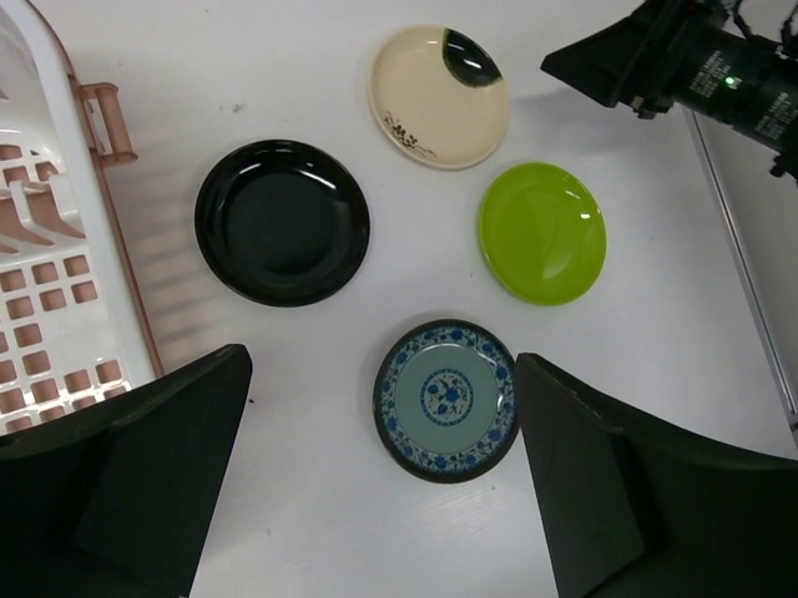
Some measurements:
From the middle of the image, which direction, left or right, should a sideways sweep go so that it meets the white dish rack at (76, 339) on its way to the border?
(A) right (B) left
(B) left
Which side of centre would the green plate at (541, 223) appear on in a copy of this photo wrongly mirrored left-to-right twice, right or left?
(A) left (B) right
(B) right
